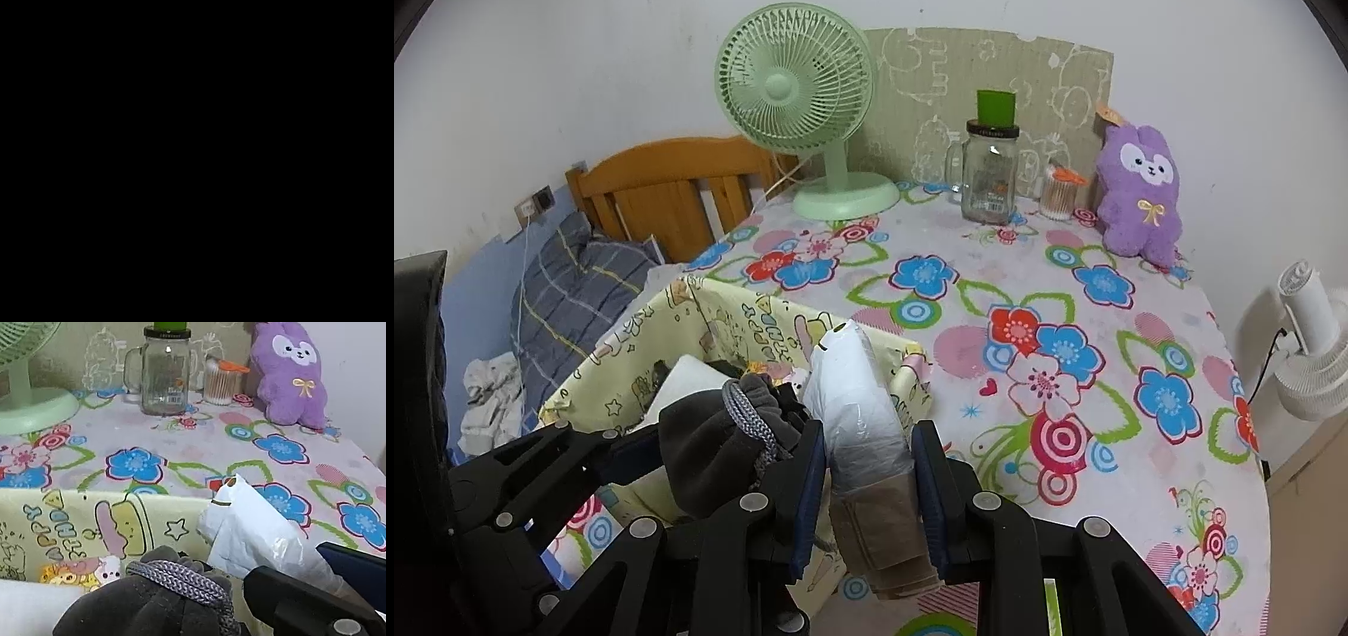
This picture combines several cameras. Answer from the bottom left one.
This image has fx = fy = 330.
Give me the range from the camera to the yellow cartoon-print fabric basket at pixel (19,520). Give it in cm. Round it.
It's about 18 cm away.
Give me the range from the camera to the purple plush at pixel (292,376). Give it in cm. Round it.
It's about 54 cm away.
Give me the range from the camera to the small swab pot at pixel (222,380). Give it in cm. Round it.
It's about 57 cm away.
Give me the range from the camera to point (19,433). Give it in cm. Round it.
It's about 45 cm away.
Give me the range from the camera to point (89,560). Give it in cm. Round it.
It's about 18 cm away.
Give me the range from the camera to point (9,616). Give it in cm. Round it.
It's about 13 cm away.
